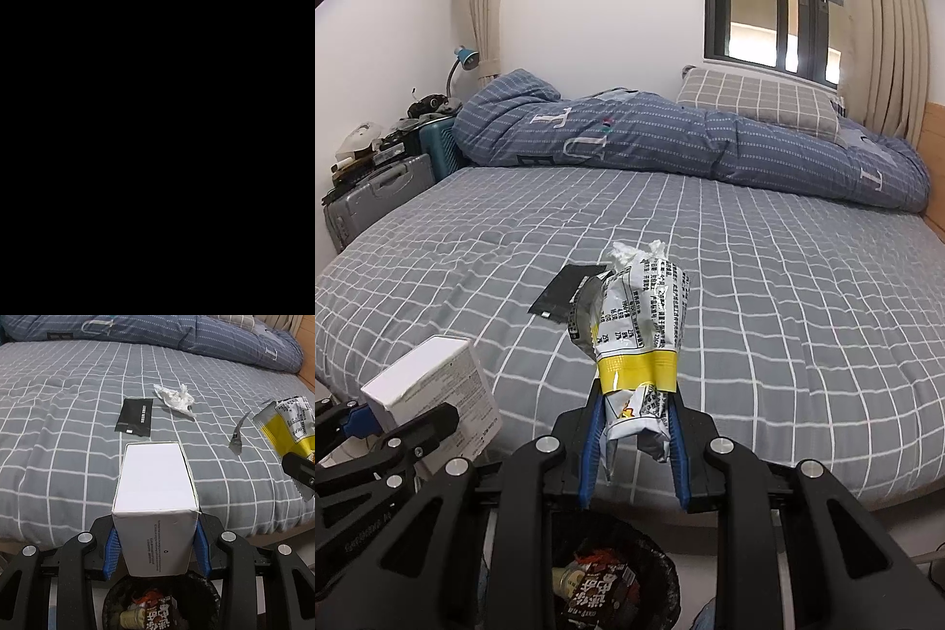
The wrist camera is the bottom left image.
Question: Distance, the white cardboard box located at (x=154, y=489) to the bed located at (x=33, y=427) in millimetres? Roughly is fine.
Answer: Around 285 millimetres.

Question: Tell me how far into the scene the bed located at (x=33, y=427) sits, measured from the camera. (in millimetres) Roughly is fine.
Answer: Around 277 millimetres.

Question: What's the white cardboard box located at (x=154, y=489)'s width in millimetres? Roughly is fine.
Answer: Around 40 millimetres.

